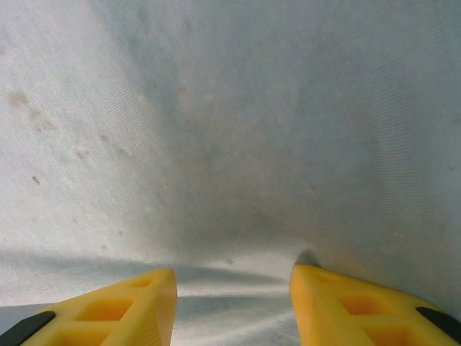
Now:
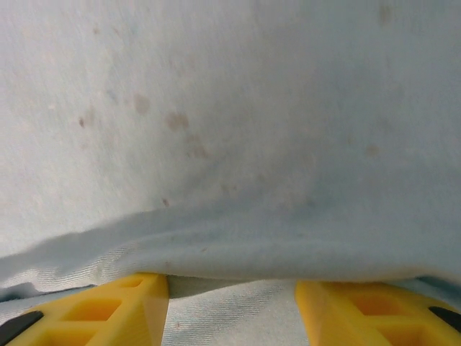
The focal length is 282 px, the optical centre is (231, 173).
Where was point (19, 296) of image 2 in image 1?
out of view
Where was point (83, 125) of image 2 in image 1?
out of view
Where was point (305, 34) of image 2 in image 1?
out of view
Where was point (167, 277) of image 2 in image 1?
on the gripper
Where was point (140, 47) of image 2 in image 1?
out of view
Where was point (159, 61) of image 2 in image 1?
out of view
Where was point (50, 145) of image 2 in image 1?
out of view
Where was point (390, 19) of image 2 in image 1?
out of view
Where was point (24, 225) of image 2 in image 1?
out of view
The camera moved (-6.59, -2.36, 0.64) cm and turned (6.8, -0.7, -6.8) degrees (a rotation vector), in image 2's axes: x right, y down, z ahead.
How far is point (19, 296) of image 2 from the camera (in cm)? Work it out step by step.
Match in image 1: out of view, so can't triangulate
Depth ≈ 11.0 cm
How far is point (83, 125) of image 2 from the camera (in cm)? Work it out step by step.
Match in image 1: out of view, so can't triangulate
Depth ≈ 10.3 cm
